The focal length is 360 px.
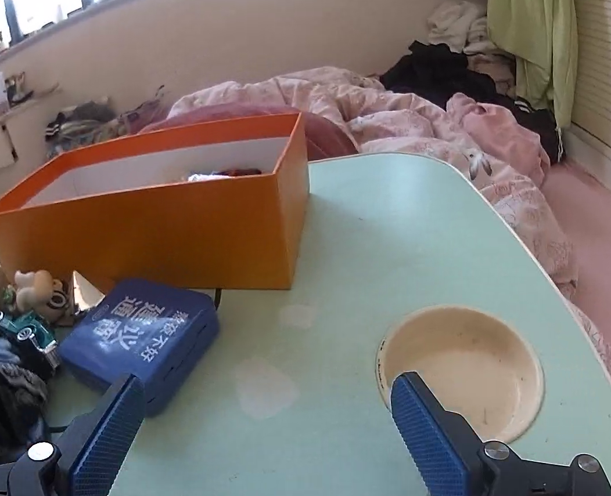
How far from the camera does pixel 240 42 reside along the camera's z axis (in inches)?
46.58

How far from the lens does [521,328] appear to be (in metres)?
0.157

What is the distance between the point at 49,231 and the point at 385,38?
135.6 cm

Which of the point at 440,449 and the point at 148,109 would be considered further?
the point at 148,109

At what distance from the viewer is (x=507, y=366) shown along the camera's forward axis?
149 mm

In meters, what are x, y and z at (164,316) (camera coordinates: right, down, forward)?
(-0.064, 0.031, 0.151)

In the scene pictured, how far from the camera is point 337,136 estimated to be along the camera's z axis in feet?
1.319

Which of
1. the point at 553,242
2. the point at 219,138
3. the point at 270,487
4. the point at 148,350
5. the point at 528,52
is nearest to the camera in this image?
the point at 270,487

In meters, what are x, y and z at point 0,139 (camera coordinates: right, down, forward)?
(-1.061, -0.427, 0.886)

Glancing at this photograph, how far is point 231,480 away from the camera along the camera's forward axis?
0.353 feet

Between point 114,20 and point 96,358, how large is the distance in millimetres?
1491

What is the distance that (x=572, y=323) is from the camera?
153mm

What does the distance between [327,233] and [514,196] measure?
0.319m

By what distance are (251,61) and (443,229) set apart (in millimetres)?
1252

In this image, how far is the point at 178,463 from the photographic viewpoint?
0.371ft

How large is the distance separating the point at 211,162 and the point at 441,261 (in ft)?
0.632

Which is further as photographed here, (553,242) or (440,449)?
(553,242)

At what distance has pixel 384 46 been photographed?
1194 millimetres

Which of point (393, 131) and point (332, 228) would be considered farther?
point (393, 131)

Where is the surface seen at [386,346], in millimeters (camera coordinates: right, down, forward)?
(38, 44, 156)

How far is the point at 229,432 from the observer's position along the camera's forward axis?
125mm

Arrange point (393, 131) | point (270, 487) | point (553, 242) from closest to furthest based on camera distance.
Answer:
point (270, 487)
point (553, 242)
point (393, 131)

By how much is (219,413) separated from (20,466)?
0.301 feet
